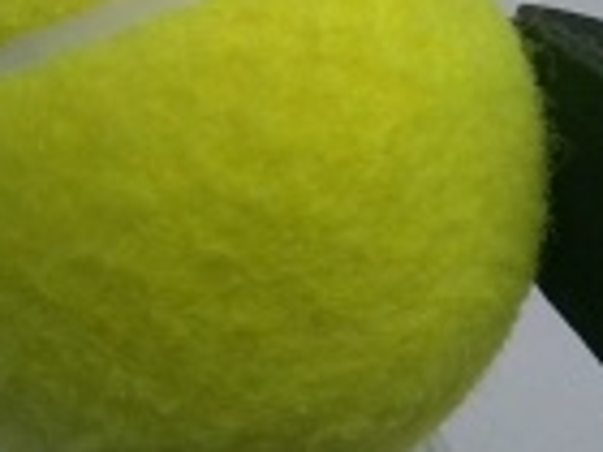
(1) Estimate how far from the lens the spot at pixel x=312, y=449 is. Measure in centimeters.
Solution: 7.2 cm
(2) Estimate how far from the lens the yellow-green tennis ball at x=208, y=170 is. Measure in centimeters.
Solution: 6.0 cm
(3) Estimate how far from the lens the spot at pixel x=273, y=380 is. Measure in centimeters.
Solution: 6.6 cm
(4) Estimate how far from the lens the spot at pixel x=320, y=182 is. Measure in centimeters.
Solution: 6.2 cm
(5) Estimate how far from the lens the spot at pixel x=260, y=139 is. Measure in centimeters.
Solution: 6.0 cm
(6) Estimate how far from the lens the spot at pixel x=139, y=385 is. Measure in centimeters.
Solution: 6.6 cm
(7) Measure how far the spot at pixel x=320, y=182 and the yellow-green tennis ball at x=208, y=170 are from each other. Measure in centimeters.
Solution: 0.7 cm
